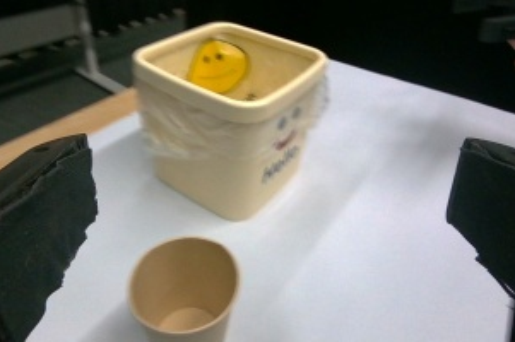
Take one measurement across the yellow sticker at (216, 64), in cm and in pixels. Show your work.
Real span ≈ 6.6 cm
Opposite edges: (195, 54), (242, 78)
Span in the image = √((242 - 195)² + (78 - 54)²) = 53 px
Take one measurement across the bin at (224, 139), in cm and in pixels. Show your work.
Real span ≈ 21.5 cm
Opposite edges: (192, 199), (245, 27)
Span in the image = √((245 - 192)² + (199 - 27)²) = 180 px
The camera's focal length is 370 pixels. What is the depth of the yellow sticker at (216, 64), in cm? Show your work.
Depth = focal length · real span / span in the image = 370 · 6.6 / 53 = 46.1 cm
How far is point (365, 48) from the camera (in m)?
0.97
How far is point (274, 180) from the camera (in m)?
0.41
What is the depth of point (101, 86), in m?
2.01
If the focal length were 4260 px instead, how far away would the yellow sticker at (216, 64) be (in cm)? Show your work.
Depth = focal length · real span / span in the image = 4260 · 6.6 / 53 = 530.5 cm
